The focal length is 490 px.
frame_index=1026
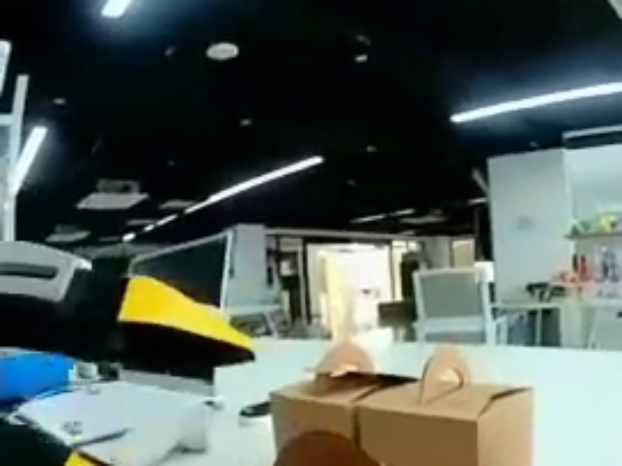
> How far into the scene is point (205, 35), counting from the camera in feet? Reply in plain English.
That's 10.0 ft.
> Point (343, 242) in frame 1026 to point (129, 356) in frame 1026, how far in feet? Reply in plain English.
About 17.1 ft.
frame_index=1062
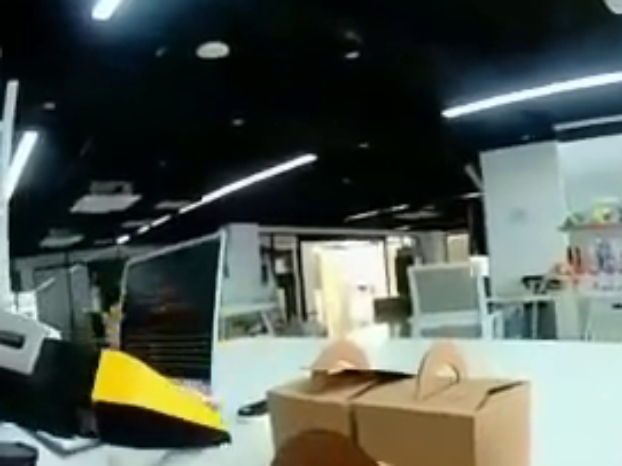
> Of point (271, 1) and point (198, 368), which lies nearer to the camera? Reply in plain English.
Point (198, 368) is closest.
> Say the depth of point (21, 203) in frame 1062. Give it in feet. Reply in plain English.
Depth: 16.7 ft.
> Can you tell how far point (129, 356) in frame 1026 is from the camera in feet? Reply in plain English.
I'd estimate 0.5 ft.
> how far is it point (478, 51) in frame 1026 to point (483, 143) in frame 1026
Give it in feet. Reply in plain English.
Roughly 6.1 ft in a straight line.
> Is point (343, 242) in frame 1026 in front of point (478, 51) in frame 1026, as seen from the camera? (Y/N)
N
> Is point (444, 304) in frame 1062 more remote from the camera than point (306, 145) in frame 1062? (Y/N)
N
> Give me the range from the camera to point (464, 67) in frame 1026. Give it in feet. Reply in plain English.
That's 11.2 ft.
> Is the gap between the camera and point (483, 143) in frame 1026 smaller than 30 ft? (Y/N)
Y
